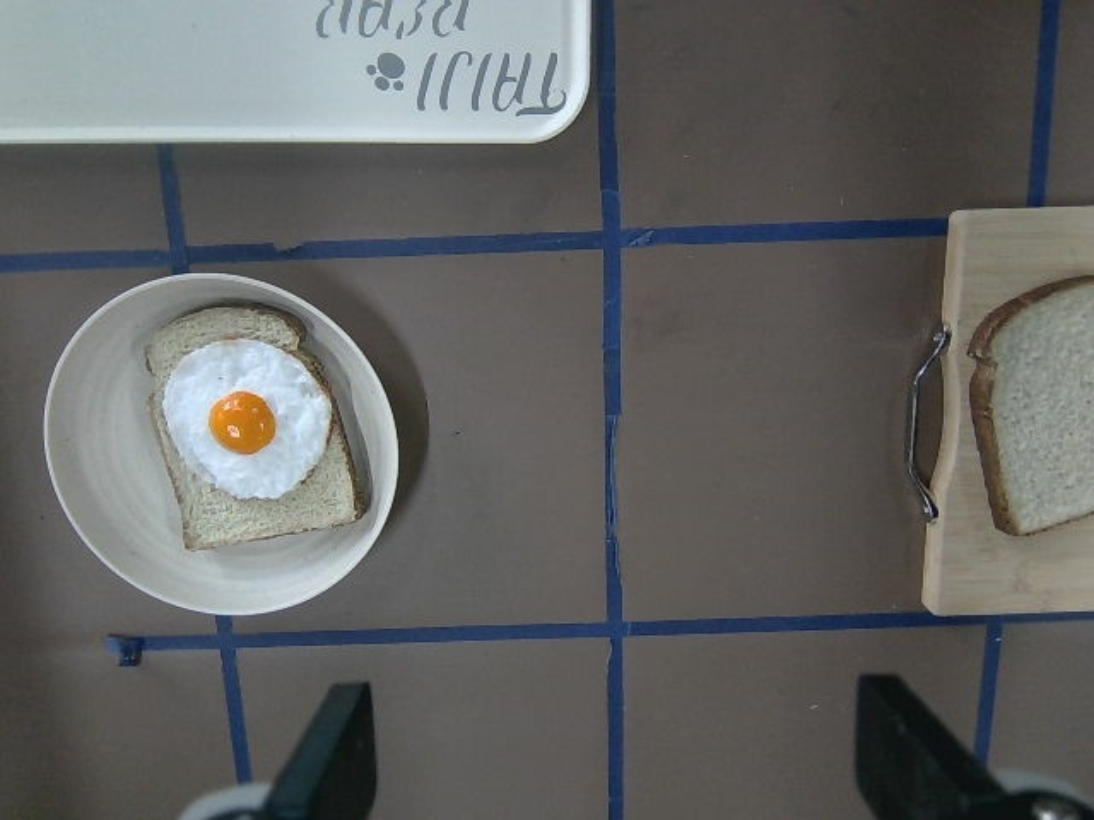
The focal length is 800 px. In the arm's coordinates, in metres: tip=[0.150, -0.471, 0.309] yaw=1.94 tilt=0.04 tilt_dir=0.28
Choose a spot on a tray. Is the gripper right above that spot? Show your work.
Tray: at (93, 69)
Going straight down, the gripper lands at: (573, 431)
Offset right in the image: about -0.254 m
Offset up in the image: about 0.206 m
Image right, in the arm's axes = (cos(yaw), sin(yaw)) = (cos(1.94), sin(1.94)) = (-0.361, 0.933)
Image up, in the arm's axes = (-sin(yaw), cos(yaw)) = (-0.933, -0.361)
Move = offset right * image right + offset up * image up = -0.254 * (-0.361, 0.933) + 0.206 * (-0.933, -0.361) = (-0.101, -0.311) m
Goal = tip + move = (0.150, -0.471) + (-0.101, -0.311) = (0.049, -0.782) m
Distance to move = sqrt((-0.101)^2 + (-0.311)^2) = 0.327 m
Lined up (within 0.02 m)? 0.327 >= 0.02, so no
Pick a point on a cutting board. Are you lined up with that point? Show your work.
Cutting board: at (982, 571)
Going straight down, the gripper lands at: (573, 431)
Offset right in the image: about 0.241 m
Offset up in the image: about -0.089 m
Image right, in the arm's axes = (cos(yaw), sin(yaw)) = (cos(1.94), sin(1.94)) = (-0.361, 0.933)
Image up, in the arm's axes = (-sin(yaw), cos(yaw)) = (-0.933, -0.361)
Move = offset right * image right + offset up * image up = 0.241 * (-0.361, 0.933) + (-0.089) * (-0.933, -0.361) = (-0.004, 0.257) m
Goal = tip + move = (0.150, -0.471) + (-0.004, 0.257) = (0.146, -0.214) m
Distance to move = sqrt((-0.004)^2 + 0.257^2) = 0.257 m
Lined up (within 0.02 m)? 0.257 >= 0.02, so no
